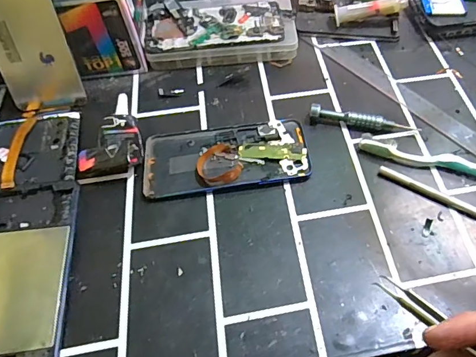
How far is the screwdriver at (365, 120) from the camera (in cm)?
42.5
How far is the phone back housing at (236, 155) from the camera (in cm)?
40.2
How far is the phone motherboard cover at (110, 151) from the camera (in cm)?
39.3
